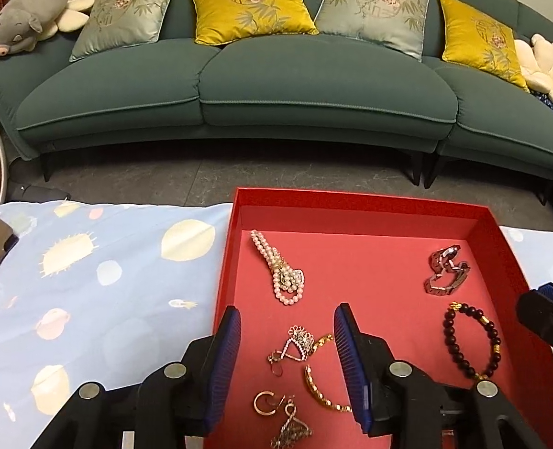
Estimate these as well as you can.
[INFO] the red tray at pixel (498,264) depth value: 214mm
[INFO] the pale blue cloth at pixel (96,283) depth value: 222mm
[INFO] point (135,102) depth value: 681mm
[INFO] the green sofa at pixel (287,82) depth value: 672mm
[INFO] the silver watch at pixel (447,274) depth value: 238mm
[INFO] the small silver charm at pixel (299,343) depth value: 195mm
